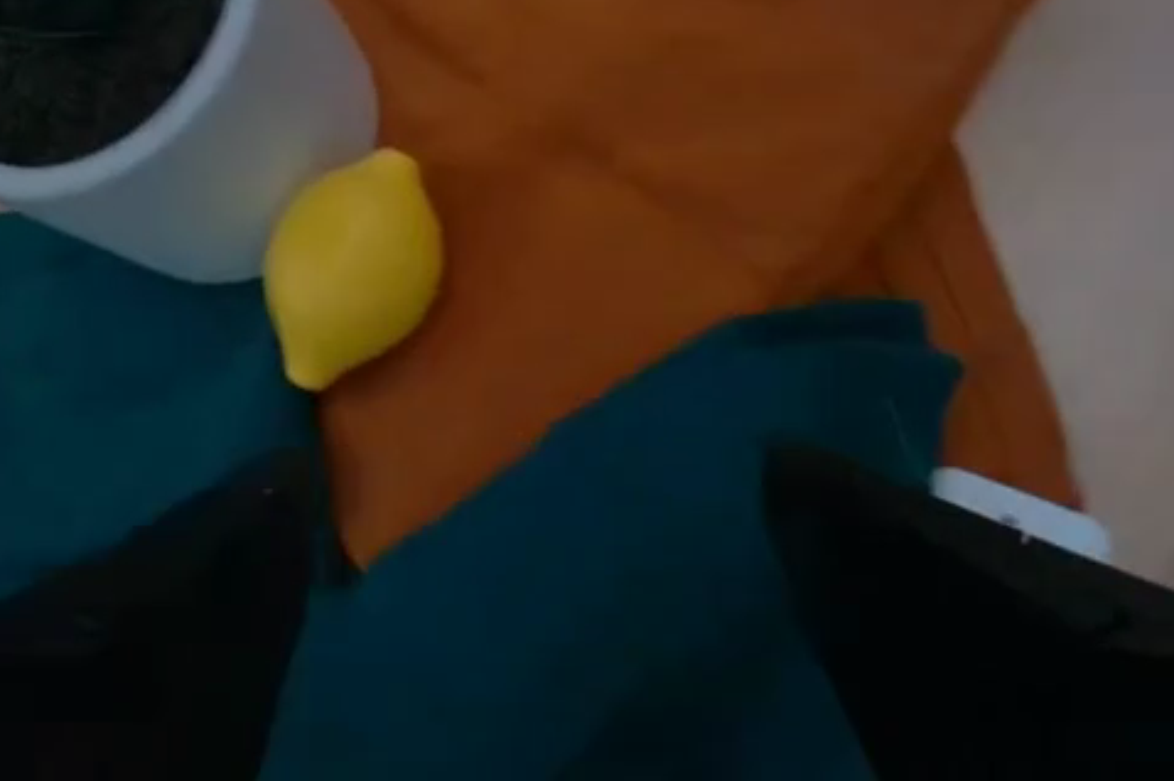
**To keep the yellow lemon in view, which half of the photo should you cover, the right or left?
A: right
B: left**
A

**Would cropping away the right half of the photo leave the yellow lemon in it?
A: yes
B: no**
A

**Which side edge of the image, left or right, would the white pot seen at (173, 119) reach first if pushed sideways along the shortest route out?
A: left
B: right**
A

